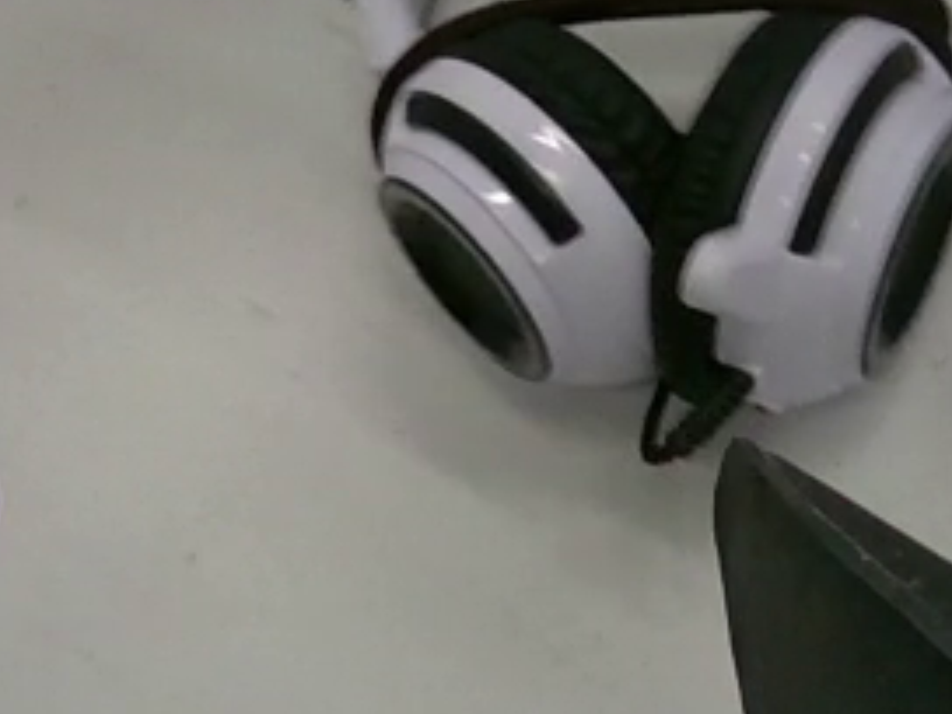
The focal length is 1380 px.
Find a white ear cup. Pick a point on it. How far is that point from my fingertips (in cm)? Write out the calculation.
Where the fingertips would meet: pixel (348, 482), depth ~ 14.9 cm
White ear cup: pixel (799, 299), depth ~ 30.4 cm
Forward = object depth - fingertip depth = 30.4 - 14.9 = 15.5 cm
Right of the fingertips ~ 9.3 cm
Down from the fingertips ~ -2.3 cm
Total distance = sqrt(forward**2 + right**2 + down**2) = sqrt(15.5**2 + 9.3**2 + (-2.3)**2) = 18.2 cm
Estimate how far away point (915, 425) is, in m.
0.365
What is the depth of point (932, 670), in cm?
9.2
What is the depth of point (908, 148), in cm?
30.6
